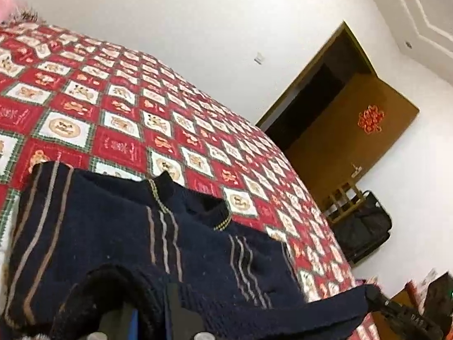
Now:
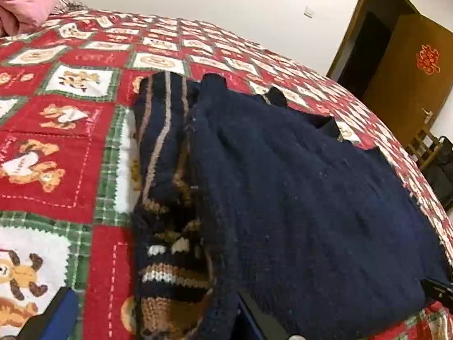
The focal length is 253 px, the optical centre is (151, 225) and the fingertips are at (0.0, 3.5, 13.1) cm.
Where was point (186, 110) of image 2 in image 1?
[62, 209]
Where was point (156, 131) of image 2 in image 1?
[27, 241]
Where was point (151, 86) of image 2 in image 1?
[38, 179]
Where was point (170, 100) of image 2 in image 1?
[50, 198]
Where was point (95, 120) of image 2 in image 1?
out of view
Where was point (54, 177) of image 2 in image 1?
out of view
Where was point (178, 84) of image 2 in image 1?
[63, 176]
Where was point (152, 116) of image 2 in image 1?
[28, 221]
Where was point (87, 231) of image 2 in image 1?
out of view
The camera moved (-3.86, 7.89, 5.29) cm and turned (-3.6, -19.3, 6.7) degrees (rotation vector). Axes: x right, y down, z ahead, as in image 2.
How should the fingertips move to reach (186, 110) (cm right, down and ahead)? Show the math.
Match in image 1: (62, 209)
Lens distortion: too large to triangulate
Depth by eye ≈ 21.2 cm
Right of the camera ≈ 3.2 cm
Down from the camera ≈ -10.5 cm
Offset = (right, down, depth) - fingertips = (3.2, -10.5, 21.2) - (0.0, 3.5, 13.1) = (3.2, -14.0, 8.1) cm
Between the fingers? no
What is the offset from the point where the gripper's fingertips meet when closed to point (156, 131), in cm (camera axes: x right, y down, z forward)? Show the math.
Match in image 1: (27, 241)
Lens distortion: too large to triangulate
Depth by eye ≈ 17.5 cm
Right of the camera ≈ 0.4 cm
Down from the camera ≈ -6.8 cm
Offset = (right, down, depth) - fingertips = (0.4, -6.8, 17.5) - (0.0, 3.5, 13.1) = (0.4, -10.3, 4.4) cm
Between the fingers? no
